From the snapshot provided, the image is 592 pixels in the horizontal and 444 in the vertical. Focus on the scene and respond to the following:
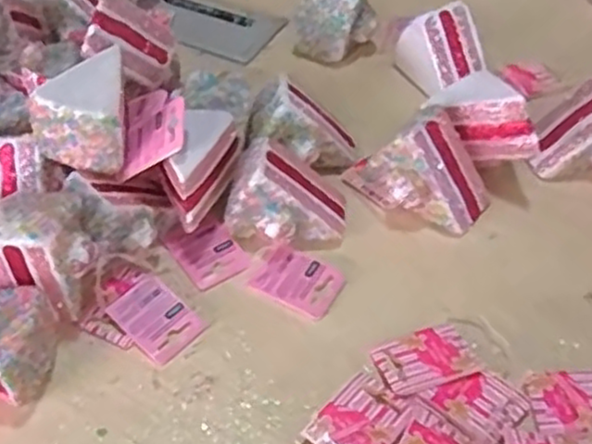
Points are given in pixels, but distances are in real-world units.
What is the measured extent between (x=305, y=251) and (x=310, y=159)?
0.08m

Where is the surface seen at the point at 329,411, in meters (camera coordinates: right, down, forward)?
(0.020, 0.120, 0.448)

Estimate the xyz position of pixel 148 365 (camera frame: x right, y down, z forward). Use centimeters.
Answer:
(-10.2, 10.0, 48.1)

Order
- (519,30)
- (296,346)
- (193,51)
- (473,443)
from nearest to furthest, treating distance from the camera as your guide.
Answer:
(473,443) < (296,346) < (193,51) < (519,30)

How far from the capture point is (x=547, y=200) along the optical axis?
0.60 meters

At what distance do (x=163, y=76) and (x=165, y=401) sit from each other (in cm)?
28.8

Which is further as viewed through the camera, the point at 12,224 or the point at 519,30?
the point at 519,30

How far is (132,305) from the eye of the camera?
50.6 cm

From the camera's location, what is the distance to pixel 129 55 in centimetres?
56.5

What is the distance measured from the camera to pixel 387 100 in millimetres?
748

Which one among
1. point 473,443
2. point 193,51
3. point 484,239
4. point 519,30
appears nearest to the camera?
point 473,443

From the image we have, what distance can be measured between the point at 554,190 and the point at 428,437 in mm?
263

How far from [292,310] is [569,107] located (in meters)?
0.29

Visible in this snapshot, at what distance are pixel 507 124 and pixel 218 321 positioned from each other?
25.9 centimetres

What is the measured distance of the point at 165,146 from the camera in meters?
0.51

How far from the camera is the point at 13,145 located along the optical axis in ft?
1.76

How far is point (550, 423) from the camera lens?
45.5 cm

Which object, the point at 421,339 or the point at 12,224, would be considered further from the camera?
the point at 421,339

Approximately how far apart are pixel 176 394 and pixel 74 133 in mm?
197

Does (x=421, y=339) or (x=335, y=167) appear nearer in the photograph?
(x=421, y=339)

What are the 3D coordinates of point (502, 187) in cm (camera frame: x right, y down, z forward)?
(16.4, -2.6, 60.0)

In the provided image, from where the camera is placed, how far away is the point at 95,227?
1.621 ft

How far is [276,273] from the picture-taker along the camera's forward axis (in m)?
0.54
